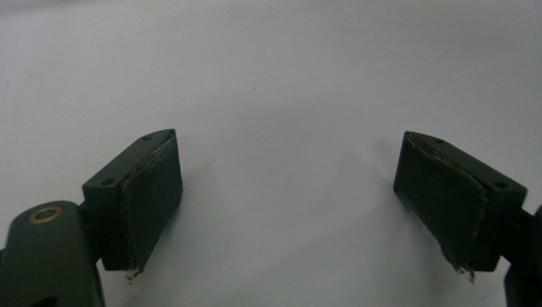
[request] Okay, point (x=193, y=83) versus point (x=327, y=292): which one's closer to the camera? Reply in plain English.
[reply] Comparing point (x=193, y=83) with point (x=327, y=292), the nearer to the camera is point (x=327, y=292).
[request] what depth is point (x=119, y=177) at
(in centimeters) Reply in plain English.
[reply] The distance from the camera to point (x=119, y=177) is 6.1 centimeters.
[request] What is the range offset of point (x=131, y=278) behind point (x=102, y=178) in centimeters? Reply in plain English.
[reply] How much farther point (x=131, y=278) is than point (x=102, y=178) from the camera: 2.5 centimeters.
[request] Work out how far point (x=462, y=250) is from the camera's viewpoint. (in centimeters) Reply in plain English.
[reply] The depth of point (x=462, y=250) is 6.8 centimeters.
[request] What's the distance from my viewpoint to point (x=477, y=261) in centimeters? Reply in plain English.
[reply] The distance between the lens and point (x=477, y=261) is 6.6 centimeters.
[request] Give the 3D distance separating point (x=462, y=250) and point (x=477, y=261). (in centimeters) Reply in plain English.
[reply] The real-world distance between point (x=462, y=250) and point (x=477, y=261) is approximately 0.4 centimeters.
